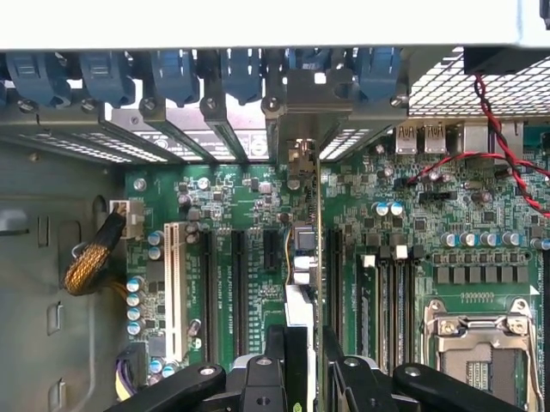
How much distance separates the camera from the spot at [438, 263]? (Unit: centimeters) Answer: 22 centimeters
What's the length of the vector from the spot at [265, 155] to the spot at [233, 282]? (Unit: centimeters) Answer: 9 centimeters
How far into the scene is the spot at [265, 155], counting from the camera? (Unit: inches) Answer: 9 inches
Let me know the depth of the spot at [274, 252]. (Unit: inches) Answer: 9 inches
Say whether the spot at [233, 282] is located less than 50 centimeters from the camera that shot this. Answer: Yes
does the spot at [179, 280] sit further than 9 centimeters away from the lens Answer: Yes
